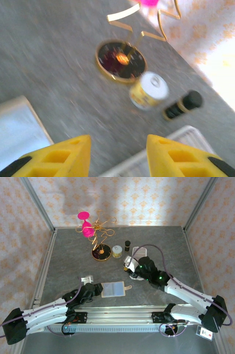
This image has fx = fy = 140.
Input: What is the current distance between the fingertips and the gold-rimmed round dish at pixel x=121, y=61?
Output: approx. 33.0cm
